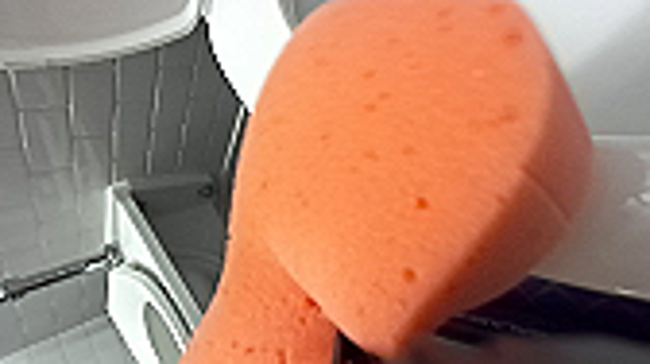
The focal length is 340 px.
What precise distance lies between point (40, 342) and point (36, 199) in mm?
718

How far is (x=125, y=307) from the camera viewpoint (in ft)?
2.795

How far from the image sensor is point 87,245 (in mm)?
905

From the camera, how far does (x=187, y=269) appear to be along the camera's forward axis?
35.36 inches

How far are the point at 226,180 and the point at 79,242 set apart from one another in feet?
1.374

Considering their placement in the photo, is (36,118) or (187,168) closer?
(36,118)

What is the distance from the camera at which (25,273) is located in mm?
844

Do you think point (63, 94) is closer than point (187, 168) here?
Yes

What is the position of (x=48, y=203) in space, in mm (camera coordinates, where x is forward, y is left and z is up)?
(754, 601, -41)

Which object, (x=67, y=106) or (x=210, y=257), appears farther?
(x=210, y=257)

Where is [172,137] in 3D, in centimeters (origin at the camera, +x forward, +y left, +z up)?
(83.2, 35.4, 11.7)

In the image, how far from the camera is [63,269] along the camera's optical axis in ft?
2.749

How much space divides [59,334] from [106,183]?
28.95 inches

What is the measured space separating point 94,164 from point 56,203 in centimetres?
12.9

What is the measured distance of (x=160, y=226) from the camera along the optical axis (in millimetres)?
942

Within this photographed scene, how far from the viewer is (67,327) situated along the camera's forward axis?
1.156 m

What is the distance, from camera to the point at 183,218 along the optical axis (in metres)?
0.986

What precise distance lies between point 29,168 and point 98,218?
22.9 cm

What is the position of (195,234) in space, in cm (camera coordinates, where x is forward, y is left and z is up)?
(97.5, 34.7, -14.2)

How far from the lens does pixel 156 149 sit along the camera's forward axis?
828mm

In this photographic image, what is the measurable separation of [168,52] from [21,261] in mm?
632
